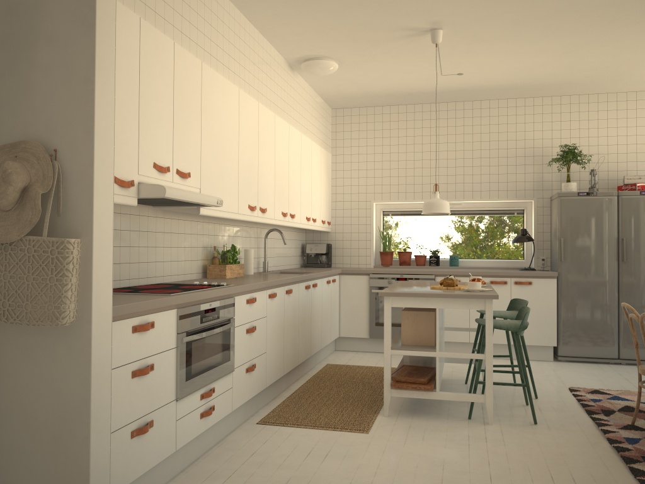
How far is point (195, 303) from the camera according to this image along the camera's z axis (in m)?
2.95

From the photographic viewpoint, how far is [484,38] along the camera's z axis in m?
4.61

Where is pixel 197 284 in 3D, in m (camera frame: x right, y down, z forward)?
(-0.77, 0.29, 3.43)

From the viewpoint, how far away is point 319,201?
6.32 m

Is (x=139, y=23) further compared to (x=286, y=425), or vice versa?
(x=286, y=425)

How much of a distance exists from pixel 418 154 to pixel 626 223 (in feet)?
7.68

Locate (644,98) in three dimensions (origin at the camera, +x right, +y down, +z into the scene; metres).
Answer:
(3.51, -1.52, 6.09)

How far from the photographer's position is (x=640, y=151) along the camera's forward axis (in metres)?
6.09

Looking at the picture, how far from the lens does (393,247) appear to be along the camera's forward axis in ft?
22.7

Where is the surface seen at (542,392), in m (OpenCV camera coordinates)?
(1.78, 1.26, 4.53)

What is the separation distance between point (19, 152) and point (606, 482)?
306 cm

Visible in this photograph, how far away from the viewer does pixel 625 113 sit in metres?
6.13

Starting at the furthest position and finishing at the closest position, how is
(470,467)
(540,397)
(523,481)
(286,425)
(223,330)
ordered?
(540,397) → (286,425) → (223,330) → (470,467) → (523,481)

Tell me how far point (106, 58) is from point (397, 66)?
368cm

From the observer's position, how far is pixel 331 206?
692 cm

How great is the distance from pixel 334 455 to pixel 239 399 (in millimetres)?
719

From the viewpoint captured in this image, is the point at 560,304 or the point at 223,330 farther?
the point at 560,304

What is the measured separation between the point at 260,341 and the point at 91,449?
6.17 ft

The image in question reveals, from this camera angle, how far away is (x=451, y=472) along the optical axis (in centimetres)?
290

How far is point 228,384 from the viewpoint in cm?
333

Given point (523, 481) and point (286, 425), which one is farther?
point (286, 425)

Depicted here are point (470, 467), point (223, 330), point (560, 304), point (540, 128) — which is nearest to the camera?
point (470, 467)

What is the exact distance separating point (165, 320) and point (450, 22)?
3.13 m
